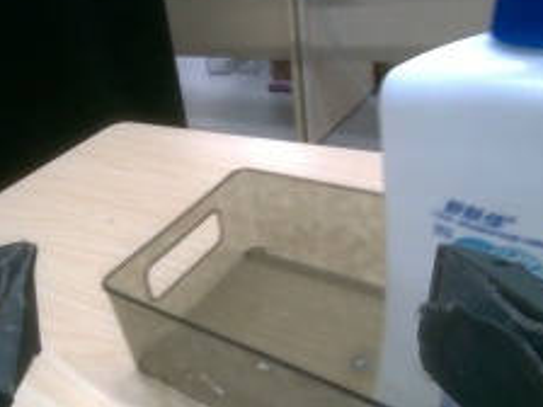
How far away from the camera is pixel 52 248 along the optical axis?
18.82 inches

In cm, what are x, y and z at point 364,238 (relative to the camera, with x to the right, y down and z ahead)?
(6.2, 2.5, 37.6)

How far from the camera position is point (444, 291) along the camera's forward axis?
100 millimetres

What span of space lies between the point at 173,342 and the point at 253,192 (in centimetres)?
15.8

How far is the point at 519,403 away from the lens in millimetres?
79

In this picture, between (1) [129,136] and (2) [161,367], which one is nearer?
(2) [161,367]

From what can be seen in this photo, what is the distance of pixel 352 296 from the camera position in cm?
38.4

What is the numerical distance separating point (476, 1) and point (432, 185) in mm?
1515

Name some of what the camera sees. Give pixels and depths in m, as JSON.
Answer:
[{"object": "bottle", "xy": [541, 187], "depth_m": 0.161}, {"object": "tray", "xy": [214, 296], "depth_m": 0.397}]

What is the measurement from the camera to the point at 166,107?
5.059 feet

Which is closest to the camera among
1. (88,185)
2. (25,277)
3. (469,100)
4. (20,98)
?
(25,277)

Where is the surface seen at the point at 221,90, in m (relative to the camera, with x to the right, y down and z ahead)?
(-0.251, -0.552, 2.620)

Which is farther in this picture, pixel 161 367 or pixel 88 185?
pixel 88 185

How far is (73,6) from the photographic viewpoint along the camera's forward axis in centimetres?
142.7

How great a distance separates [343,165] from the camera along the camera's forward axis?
55.1cm

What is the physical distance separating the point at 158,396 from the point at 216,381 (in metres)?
0.062

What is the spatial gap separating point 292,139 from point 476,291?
204.0cm

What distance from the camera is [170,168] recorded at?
1.935ft
